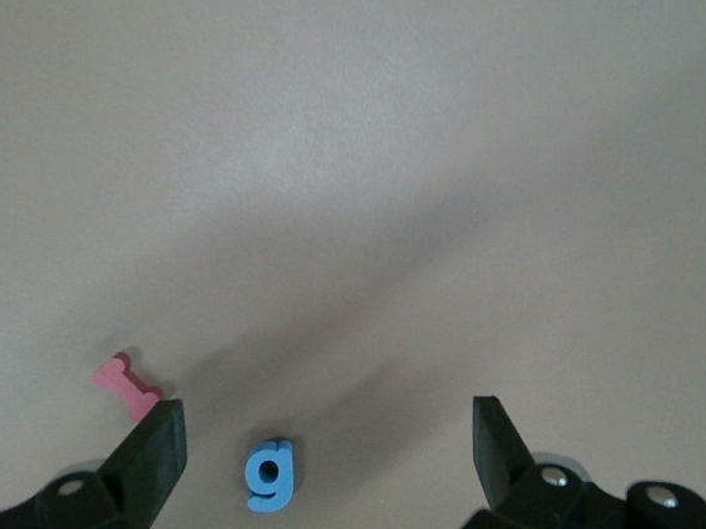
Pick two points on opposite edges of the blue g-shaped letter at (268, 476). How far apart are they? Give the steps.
Actual size ≈ 2.3 cm
Endpoints: (246, 476), (292, 476)
Apparent size = 292 − 246 = 46 px
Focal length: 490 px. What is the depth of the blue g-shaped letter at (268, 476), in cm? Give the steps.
Depth = focal length × actual size ÷ apparent size = 490 × 2.3 ÷ 46 = 24.5 cm
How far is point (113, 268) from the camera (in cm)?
23.4
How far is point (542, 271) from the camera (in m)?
0.261
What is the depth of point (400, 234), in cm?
25.1
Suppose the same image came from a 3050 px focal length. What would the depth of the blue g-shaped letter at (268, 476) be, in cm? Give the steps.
Depth = focal length × actual size ÷ apparent size = 3050 × 2.3 ÷ 46 = 152.5 cm
